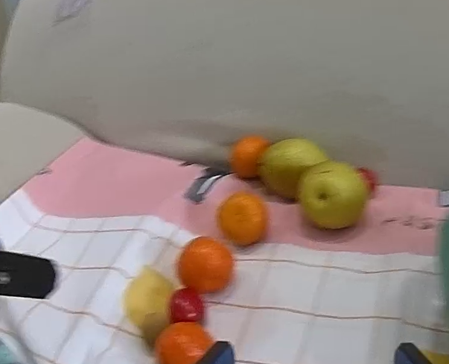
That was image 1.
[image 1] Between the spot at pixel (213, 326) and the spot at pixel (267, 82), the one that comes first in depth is the spot at pixel (213, 326).
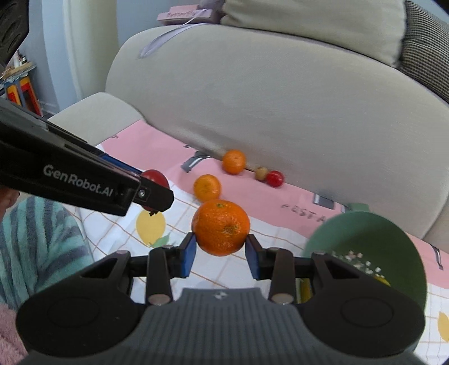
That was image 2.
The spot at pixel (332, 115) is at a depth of 0.312 m.
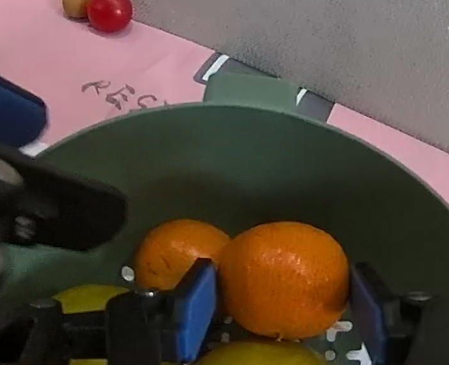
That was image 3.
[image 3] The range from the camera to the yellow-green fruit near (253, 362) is 0.134 m.
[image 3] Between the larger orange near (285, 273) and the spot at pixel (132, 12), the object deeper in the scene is the spot at pixel (132, 12).
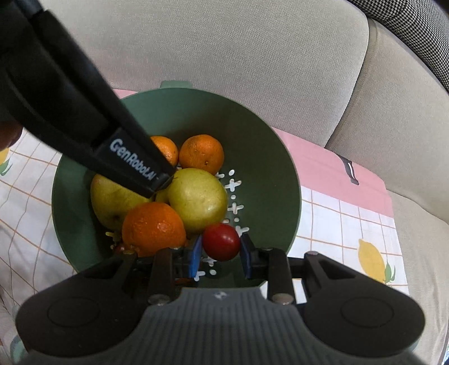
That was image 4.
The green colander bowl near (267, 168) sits 0.180 m from the camera.
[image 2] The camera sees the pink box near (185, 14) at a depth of 0.409 m.
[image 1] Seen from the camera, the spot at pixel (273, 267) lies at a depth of 0.367 m.
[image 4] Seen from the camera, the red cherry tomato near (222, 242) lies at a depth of 0.124 m.
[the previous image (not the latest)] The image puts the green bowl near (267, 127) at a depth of 0.169 m.
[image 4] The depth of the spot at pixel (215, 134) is 0.211 m.
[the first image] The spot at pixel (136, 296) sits 0.358 m from the camera.
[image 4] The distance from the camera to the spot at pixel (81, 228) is 0.130 m.
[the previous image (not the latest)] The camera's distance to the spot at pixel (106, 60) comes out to 0.278 m.
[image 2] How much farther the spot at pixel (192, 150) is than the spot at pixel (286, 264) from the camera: 0.356 m.
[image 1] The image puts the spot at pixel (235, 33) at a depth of 0.476 m.
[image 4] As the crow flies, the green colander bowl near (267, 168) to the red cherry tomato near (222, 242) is 0.084 m.
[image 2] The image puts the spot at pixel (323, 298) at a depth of 0.054 m.
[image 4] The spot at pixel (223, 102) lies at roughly 0.186 m from the camera.
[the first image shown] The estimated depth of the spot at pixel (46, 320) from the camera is 0.342 m.
